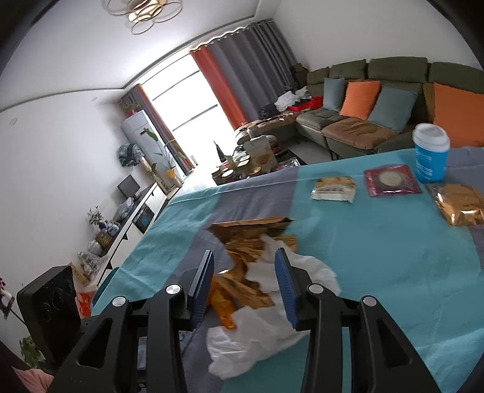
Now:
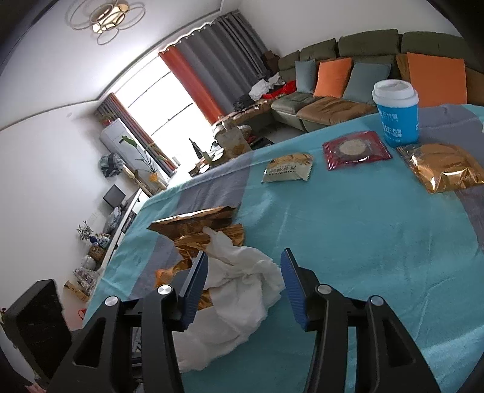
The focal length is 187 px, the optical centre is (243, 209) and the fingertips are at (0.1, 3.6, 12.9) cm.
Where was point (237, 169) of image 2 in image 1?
[282, 182]
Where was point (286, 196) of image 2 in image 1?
[333, 214]
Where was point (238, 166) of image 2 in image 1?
[283, 179]
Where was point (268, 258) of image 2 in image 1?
[328, 268]
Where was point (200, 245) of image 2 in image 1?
[252, 250]
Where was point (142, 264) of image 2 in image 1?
[174, 261]
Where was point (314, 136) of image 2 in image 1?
[355, 162]
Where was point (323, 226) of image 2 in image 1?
[365, 244]
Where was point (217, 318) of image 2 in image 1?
[277, 318]
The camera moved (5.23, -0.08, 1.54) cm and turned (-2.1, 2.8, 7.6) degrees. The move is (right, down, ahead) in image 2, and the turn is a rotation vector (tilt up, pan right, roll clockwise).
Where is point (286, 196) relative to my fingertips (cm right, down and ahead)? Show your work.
Same point in image 1: (333, 214)
Lens distortion: too large to triangulate
Depth ≈ 19.6 cm
Right of the camera = (x - centre x) · depth / focal length = (286 - 243) · 19.6 / 187 = 4.5 cm
Down from the camera = (y - centre y) · depth / focal length = (196 - 209) · 19.6 / 187 = -1.4 cm
Offset = (right, down, depth) - fingertips = (4.5, -1.4, 19.6) - (0.1, 3.6, 12.9) = (4.4, -5.0, 6.7) cm
Between the fingers? no
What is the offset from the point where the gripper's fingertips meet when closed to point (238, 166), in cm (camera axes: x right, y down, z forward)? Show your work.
Same point in image 1: (283, 179)
Lens distortion: small
Without the rotation = (283, 179) rotated by (2.1, -2.8, -7.6) degrees = (269, 168)
Disparity in x = 269 - 238 = 31 px
Pixels from centre = 269 - 243 = 26 px
Depth = (focal length · move right - pixels from centre · move ahead) / disparity = (187 · 5.23 - 26 · 1.54) / 31 = (978.01 - 40.04) / 31 = 937.97 / 31 = 30.3 cm
Right of the camera = (x - centre x) · depth / focal length = (238 - 243) · 30.3 / 187 = -0.8 cm
Down from the camera = (y - centre y) · depth / focal length = (166 - 209) · 30.3 / 187 = -7.0 cm
Offset = (right, down, depth) - fingertips = (-0.8, -7.0, 30.3) - (0.1, 3.6, 12.9) = (-0.9, -10.6, 17.4) cm
Between the fingers? no
